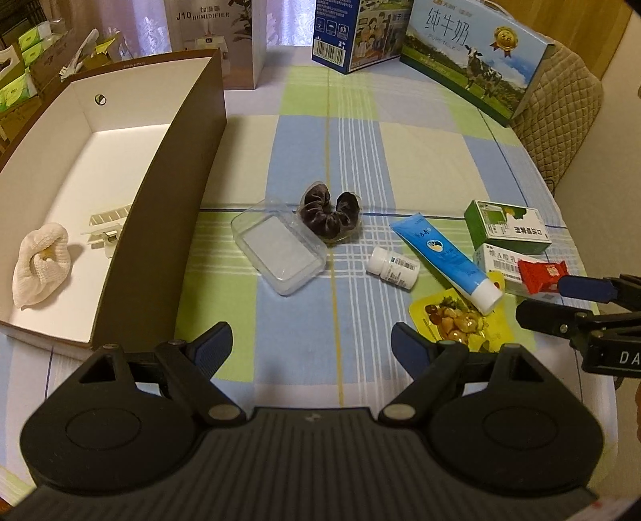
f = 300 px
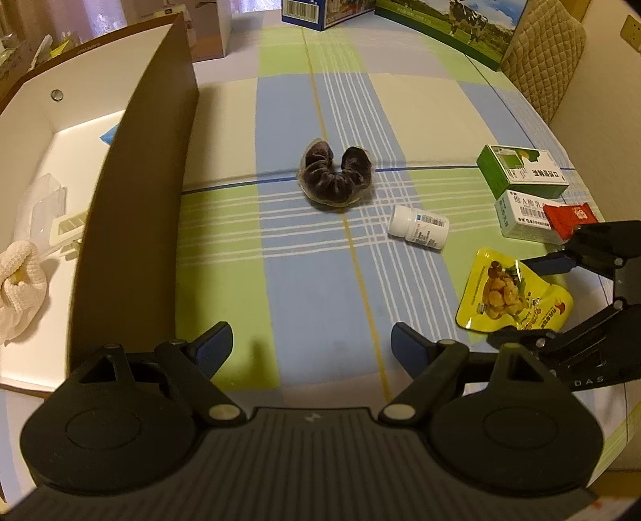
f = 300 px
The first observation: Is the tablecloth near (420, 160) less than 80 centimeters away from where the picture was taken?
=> Yep
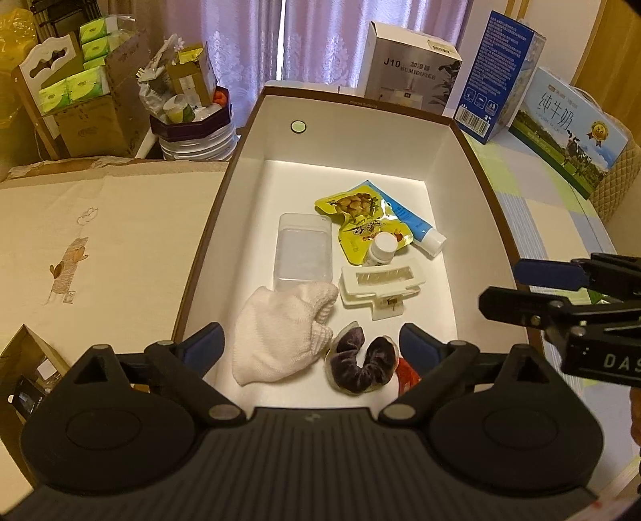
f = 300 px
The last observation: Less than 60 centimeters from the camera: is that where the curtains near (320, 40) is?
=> Nope
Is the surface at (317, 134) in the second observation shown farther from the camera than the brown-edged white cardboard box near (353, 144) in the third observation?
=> Nope
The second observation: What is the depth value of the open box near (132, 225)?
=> 14.6 centimeters
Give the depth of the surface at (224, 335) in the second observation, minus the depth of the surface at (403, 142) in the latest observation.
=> -23.2 centimeters
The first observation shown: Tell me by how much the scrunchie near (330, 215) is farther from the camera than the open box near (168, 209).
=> 6.0 centimeters
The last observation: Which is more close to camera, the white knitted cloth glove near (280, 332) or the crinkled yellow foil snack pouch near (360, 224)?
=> The white knitted cloth glove
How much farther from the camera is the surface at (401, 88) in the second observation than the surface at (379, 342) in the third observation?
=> 9.1 centimeters
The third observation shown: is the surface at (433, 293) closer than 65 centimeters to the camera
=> Yep
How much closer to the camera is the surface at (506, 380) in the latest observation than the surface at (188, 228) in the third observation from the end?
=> 20.6 centimeters
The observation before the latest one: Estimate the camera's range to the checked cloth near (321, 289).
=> 21.7 centimeters
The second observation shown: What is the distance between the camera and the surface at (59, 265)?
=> 20.8 centimeters
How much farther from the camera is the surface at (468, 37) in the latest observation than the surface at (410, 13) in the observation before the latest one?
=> 55.9 centimeters
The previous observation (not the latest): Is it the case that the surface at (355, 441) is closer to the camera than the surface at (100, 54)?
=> Yep
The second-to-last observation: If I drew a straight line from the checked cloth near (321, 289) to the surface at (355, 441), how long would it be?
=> 16.6 centimeters
